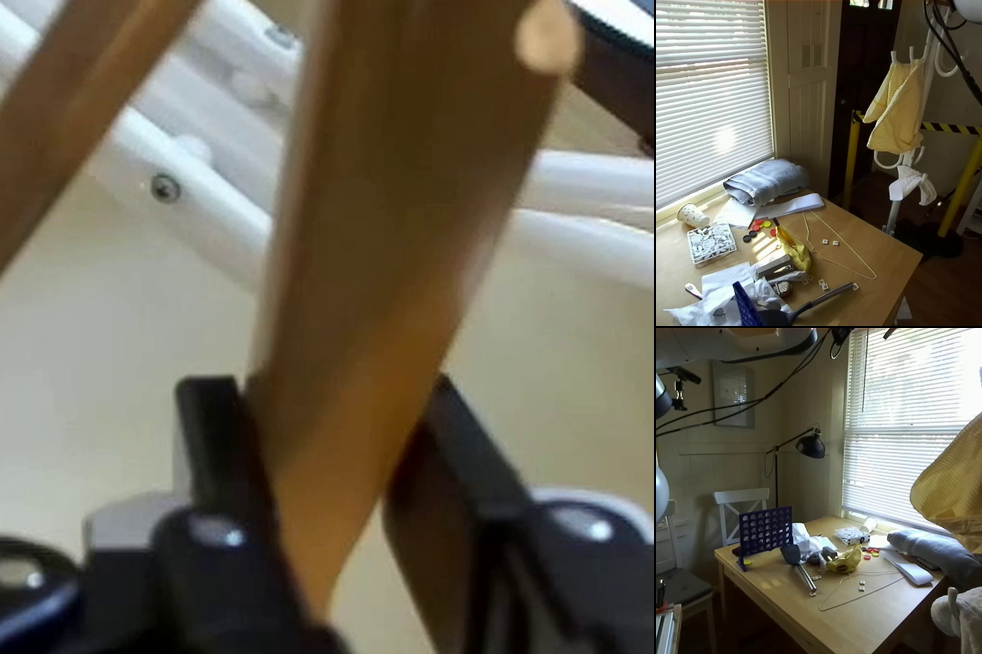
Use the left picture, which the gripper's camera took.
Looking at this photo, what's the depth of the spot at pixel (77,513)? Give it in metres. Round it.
1.6 metres
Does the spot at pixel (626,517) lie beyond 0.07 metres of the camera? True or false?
true
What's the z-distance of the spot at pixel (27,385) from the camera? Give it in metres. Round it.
1.6 metres
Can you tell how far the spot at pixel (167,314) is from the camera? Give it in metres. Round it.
1.6 metres
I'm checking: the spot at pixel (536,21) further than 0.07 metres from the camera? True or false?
true
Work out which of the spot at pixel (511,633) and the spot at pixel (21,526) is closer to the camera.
the spot at pixel (511,633)
